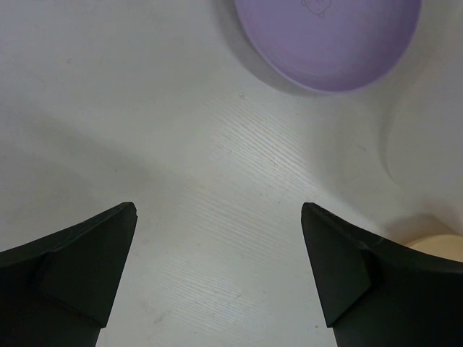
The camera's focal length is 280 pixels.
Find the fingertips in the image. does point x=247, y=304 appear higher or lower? Lower
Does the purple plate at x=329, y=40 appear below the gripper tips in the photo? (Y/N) N
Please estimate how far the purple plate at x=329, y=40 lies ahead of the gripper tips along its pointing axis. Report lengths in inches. Approximately 8 inches
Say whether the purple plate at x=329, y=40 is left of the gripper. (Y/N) N
